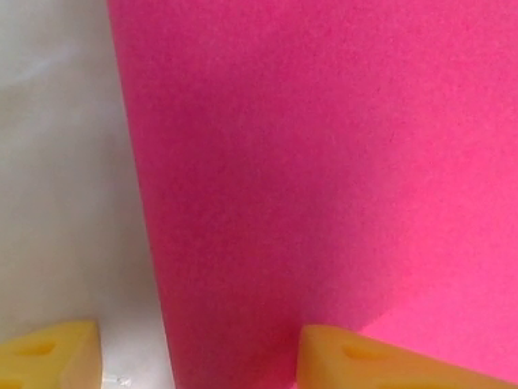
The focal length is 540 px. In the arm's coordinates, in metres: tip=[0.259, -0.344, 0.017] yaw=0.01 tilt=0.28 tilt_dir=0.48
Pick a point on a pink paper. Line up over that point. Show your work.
Pink paper: pixel (355, 93)
Where the gripper would land: (199, 346)
Offset right in the picture ≈ 0.025 m
Offset up in the picture ≈ 0.044 m
Picture right, in the arm's axes = (cos(yaw), sin(yaw)) = (cos(0.01), sin(0.01)) = (1.000, 0.010)
Picture up, in the arm's axes = (-sin(yaw), cos(yaw)) = (-0.010, 1.000)
Move = offset right · picture right + offset up · picture up = 0.025 · (1.000, 0.010) + 0.044 · (-0.010, 1.000) = (0.025, 0.044) m
Goal = tip + move = (0.259, -0.344) + (0.025, 0.044) = (0.284, -0.300) m
Distance to move = √(0.025² + 0.044²) = 0.051 m
Lined up already (within 0.02 m)? 0.051 ≥ 0.02, so no
